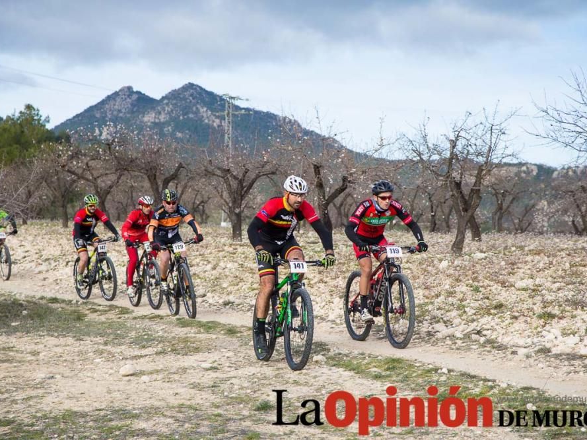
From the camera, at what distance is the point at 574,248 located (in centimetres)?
2157

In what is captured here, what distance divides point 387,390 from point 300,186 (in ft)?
9.00

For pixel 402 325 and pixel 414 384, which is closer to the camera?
pixel 414 384

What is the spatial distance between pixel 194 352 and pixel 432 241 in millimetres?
23374

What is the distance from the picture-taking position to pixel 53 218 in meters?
60.3

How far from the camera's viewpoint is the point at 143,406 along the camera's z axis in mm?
5864

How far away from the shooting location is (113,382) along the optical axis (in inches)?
274

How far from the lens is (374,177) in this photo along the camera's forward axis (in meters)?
27.2

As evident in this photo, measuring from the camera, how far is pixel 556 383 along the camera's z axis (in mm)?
6276

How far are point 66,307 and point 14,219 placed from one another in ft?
13.0

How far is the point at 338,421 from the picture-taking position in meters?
5.32

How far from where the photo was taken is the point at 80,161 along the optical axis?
38477 millimetres

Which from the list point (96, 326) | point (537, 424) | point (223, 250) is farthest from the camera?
point (223, 250)

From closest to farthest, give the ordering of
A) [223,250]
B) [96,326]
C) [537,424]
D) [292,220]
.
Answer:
[537,424]
[292,220]
[96,326]
[223,250]

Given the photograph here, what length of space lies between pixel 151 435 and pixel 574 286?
904 cm

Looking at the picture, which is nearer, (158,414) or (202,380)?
(158,414)

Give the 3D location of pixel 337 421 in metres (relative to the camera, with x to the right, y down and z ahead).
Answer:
(0.41, 1.88, 5.32)

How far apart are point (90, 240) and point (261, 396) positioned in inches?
368

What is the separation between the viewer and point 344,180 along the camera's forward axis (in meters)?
22.3

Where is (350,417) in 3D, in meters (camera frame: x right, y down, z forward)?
(0.54, 1.87, 5.41)

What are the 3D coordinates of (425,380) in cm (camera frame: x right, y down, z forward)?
(151, 184, 655)

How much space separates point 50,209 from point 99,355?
187 feet

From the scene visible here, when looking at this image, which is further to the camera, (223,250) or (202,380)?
(223,250)
